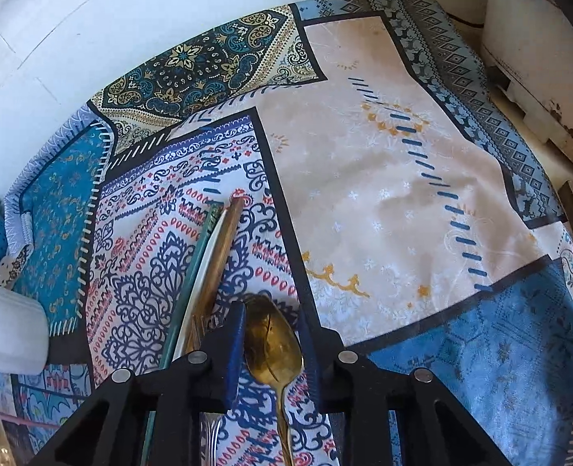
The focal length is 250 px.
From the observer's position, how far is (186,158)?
0.189 m

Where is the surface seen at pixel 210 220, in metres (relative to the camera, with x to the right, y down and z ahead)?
(-0.048, -0.008, 0.154)

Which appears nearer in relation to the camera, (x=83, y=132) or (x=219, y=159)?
(x=219, y=159)

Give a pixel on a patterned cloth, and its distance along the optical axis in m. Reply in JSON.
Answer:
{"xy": [398, 191], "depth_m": 0.142}

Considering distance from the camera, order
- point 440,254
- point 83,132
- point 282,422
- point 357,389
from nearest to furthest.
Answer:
point 357,389 → point 282,422 → point 440,254 → point 83,132

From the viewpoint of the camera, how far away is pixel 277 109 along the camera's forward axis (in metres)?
0.187

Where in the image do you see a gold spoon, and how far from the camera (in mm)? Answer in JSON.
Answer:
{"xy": [274, 346], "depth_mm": 111}

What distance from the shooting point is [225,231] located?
0.147 meters

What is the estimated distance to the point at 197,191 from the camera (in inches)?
6.63

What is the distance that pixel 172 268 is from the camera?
148mm

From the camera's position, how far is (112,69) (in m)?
0.180

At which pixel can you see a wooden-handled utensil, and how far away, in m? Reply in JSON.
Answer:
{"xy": [221, 256], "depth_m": 0.140}

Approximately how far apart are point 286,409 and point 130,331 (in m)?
0.112

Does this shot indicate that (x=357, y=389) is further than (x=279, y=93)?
No

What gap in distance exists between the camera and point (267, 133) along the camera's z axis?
0.592ft

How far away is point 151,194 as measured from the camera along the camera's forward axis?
18.1cm

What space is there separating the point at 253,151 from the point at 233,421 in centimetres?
17.4

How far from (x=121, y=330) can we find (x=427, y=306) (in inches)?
7.52

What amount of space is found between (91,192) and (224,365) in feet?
0.794

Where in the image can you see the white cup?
[7, 333]

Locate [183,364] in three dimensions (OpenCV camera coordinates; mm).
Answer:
(-34, 43, 70)
